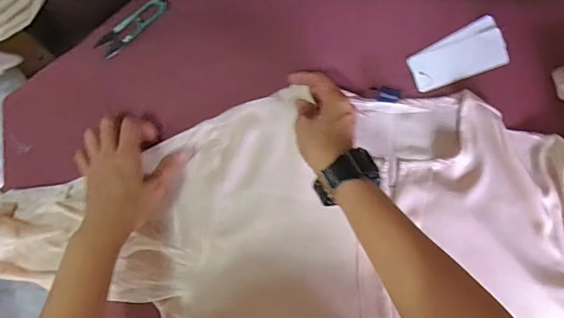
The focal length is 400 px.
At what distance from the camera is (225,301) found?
1.670 feet

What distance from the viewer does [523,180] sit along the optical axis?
1.554 feet

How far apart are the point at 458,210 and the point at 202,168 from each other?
1.061 feet

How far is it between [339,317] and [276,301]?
83 mm

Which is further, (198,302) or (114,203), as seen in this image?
(198,302)

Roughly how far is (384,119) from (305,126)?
12.4cm

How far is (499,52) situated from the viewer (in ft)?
1.58

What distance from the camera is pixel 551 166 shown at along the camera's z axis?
476 mm

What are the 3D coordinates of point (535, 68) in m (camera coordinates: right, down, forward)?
(0.333, -0.118, 0.500)

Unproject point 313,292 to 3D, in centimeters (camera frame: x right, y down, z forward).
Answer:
(4.2, 17.1, 51.4)

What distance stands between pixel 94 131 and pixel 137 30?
0.443 ft

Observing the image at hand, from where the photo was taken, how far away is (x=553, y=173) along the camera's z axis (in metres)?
0.48

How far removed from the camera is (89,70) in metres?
0.52

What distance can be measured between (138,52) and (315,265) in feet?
1.13

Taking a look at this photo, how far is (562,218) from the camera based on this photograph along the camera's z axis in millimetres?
481

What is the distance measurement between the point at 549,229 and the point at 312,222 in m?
0.30

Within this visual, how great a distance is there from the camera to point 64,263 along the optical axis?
42.1 centimetres

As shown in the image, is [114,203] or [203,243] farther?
[203,243]

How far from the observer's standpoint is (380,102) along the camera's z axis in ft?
1.62

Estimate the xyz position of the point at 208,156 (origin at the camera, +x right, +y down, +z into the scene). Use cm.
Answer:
(-8.7, -0.3, 50.9)

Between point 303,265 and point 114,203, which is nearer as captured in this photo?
point 114,203
